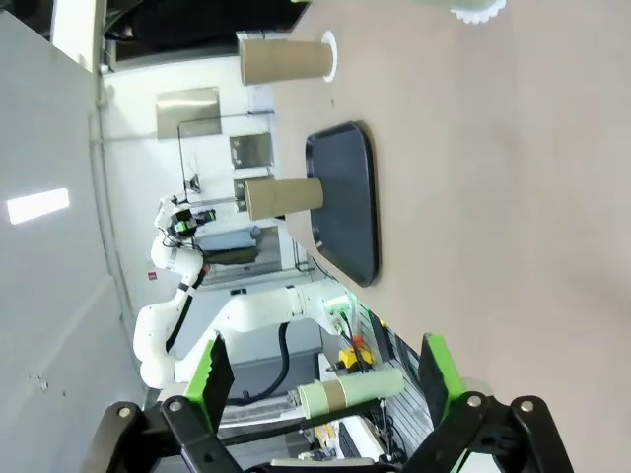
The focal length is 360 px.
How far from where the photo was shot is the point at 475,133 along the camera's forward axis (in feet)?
0.944

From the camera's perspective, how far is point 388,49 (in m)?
0.396

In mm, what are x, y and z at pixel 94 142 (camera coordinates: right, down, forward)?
(-2648, -1276, 3530)

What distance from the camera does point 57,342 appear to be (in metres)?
2.241

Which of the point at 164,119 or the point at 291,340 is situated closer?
the point at 164,119

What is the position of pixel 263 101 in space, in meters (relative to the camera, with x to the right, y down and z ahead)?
(-0.651, -1.781, 4.024)

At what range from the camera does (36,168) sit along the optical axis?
2251 mm

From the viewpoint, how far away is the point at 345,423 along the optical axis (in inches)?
45.68

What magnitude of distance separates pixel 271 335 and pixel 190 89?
3353 mm

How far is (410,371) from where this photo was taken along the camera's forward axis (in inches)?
31.42

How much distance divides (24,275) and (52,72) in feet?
6.477

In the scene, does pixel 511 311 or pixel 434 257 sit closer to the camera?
pixel 511 311

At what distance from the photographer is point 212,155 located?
4.130 metres

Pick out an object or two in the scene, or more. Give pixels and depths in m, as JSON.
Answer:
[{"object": "tray", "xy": [345, 202], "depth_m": 0.626}]

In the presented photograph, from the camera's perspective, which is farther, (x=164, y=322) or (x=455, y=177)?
(x=164, y=322)

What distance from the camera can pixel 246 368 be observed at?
501.1 cm

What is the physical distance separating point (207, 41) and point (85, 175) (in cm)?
214.4

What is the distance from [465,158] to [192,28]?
2.316m
